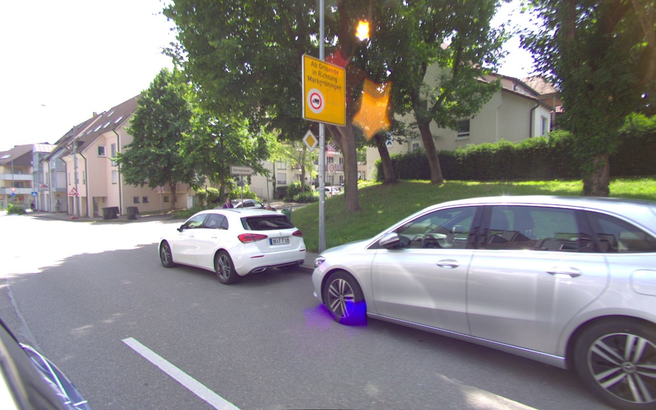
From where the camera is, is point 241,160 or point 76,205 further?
point 76,205

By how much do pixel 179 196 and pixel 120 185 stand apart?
20.0ft

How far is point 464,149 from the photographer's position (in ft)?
73.7

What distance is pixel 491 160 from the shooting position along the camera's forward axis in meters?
17.6

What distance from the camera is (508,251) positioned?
2944 millimetres

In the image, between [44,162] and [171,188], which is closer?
[171,188]

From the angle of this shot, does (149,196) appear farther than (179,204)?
No

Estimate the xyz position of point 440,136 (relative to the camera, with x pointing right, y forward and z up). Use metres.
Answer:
(8.13, 23.57, 4.52)

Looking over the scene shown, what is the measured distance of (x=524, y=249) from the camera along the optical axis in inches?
114

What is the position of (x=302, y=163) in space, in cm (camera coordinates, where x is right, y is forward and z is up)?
(-226, 3761, 431)

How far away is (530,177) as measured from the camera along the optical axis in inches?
632

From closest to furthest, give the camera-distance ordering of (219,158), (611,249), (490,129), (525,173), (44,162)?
(611,249)
(525,173)
(490,129)
(219,158)
(44,162)

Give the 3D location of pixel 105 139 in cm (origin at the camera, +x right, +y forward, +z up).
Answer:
(-2377, 3721, 683)

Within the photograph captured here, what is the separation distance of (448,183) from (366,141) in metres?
4.84

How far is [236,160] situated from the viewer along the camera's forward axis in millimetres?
29869

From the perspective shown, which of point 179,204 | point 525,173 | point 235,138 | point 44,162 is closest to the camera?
point 525,173

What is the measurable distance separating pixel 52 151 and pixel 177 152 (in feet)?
121

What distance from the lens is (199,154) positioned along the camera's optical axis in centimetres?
2869

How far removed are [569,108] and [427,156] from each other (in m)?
11.6

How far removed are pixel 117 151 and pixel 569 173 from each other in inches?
1480

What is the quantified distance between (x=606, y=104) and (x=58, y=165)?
2345 inches

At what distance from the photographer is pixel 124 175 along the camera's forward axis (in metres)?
30.2

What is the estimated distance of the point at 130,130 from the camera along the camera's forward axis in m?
31.9
